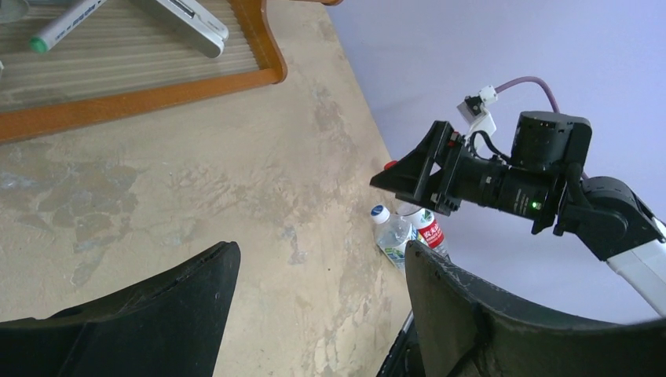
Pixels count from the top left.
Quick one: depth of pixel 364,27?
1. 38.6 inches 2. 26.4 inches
2. 26.4 inches

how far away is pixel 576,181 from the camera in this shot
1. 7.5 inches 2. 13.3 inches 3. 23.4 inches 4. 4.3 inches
2. 13.3 inches

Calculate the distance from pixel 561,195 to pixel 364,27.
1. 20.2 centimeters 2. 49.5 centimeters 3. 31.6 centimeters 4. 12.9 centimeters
2. 49.5 centimeters

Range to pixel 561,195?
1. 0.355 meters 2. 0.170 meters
1. 0.355 meters

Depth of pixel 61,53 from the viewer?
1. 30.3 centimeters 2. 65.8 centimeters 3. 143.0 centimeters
1. 30.3 centimeters

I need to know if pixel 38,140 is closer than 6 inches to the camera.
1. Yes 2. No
2. No

